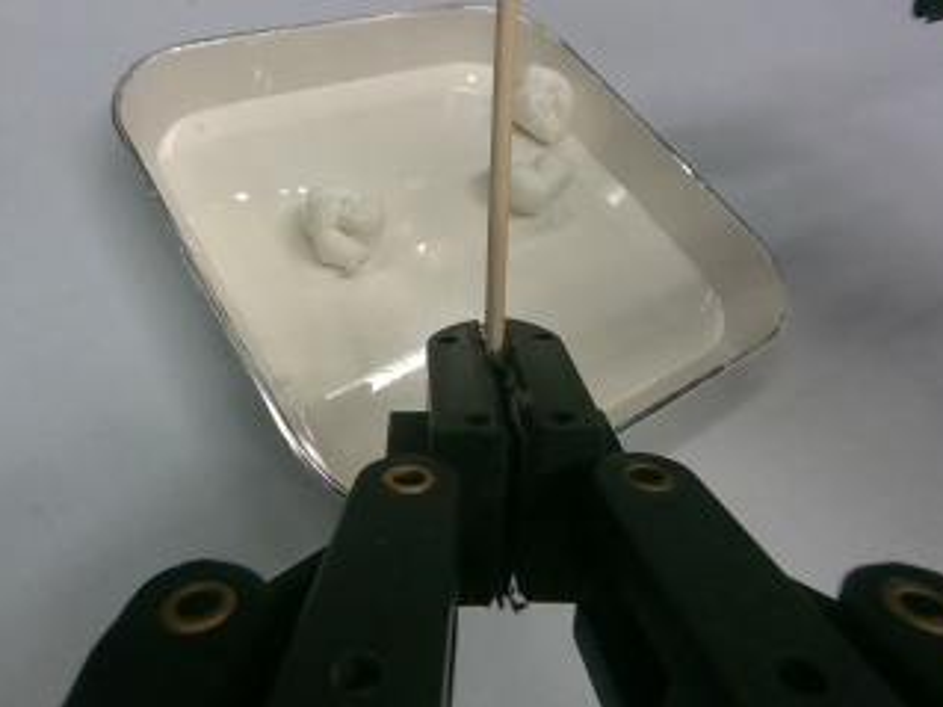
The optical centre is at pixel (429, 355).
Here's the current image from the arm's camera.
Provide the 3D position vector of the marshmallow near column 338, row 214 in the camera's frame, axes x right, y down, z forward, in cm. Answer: [-2.3, -3.6, 16.4]
